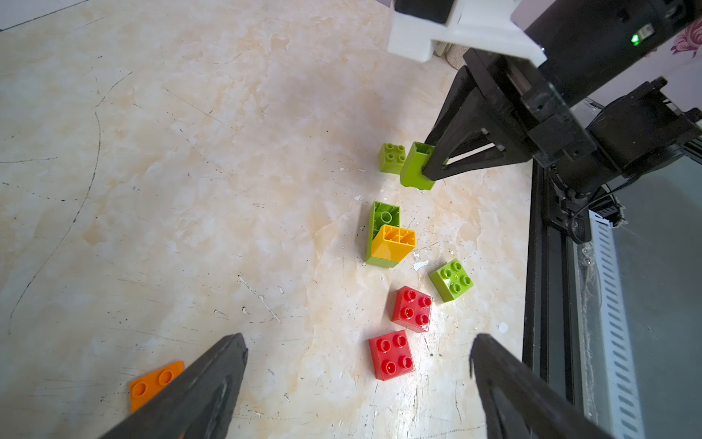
The green brick @ 452,282, compared to the orange brick @ 150,385, appears on the right side in the image.
Pushing the green brick @ 452,282 to the orange brick @ 150,385 moves it, in depth from the camera, closer
The vertical direction in the picture that takes the green brick @ 452,282 to the orange brick @ 150,385 is down.
